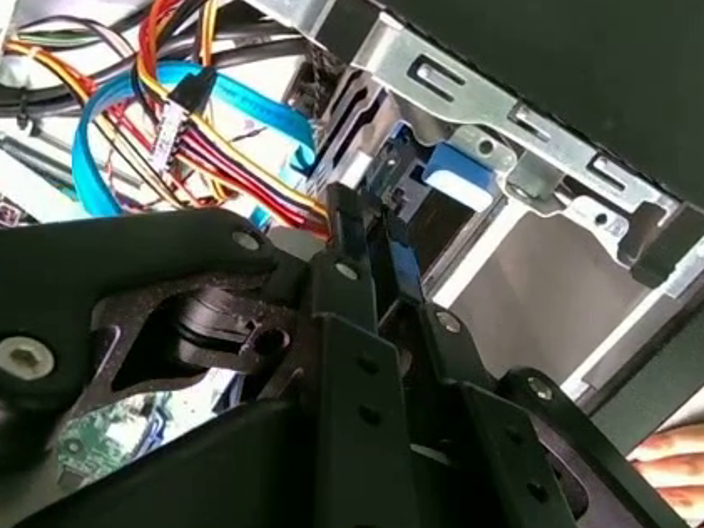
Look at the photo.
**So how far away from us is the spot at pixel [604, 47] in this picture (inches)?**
5.3 inches from the camera.

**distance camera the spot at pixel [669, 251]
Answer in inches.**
Maybe 6.4 inches.

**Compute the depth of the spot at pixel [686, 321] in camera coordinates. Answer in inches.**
Looks like 6.6 inches.

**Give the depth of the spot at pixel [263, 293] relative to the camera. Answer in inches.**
I'd estimate 4.4 inches.

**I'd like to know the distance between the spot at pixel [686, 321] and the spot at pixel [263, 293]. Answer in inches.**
It's about 4.4 inches.

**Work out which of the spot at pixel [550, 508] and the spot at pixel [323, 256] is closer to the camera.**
Going with the spot at pixel [550, 508].

